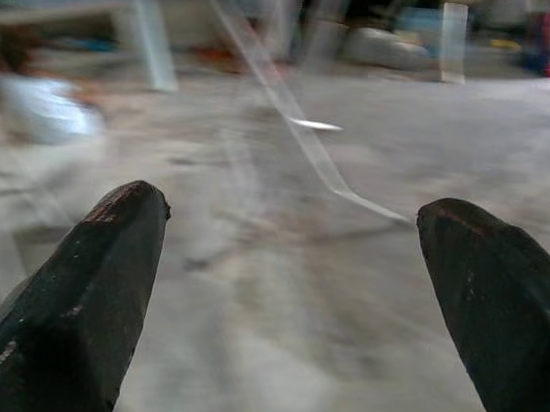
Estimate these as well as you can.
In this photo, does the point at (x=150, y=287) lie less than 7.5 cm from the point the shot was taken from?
Nope.

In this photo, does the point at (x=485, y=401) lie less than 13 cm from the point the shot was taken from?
Yep.

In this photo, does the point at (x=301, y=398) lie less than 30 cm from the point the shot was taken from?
Nope.

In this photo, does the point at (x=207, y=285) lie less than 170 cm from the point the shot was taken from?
Yep.

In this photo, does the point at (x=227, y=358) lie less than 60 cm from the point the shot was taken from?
Nope.

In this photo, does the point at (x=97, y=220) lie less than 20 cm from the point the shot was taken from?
Yep.

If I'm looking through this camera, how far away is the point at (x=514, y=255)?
It's roughly 6.9 cm from the lens.

